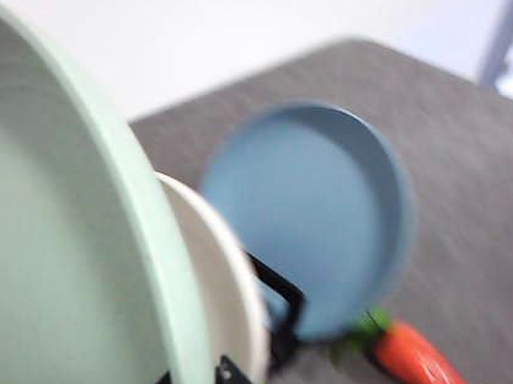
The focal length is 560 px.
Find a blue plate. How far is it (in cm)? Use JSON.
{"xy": [308, 182], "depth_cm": 48.2}
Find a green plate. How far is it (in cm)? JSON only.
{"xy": [35, 299], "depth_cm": 18.9}
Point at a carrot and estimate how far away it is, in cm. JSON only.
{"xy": [404, 351], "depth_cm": 46.7}
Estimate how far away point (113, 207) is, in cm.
15.6
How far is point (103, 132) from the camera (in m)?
0.100
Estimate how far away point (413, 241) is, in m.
0.614
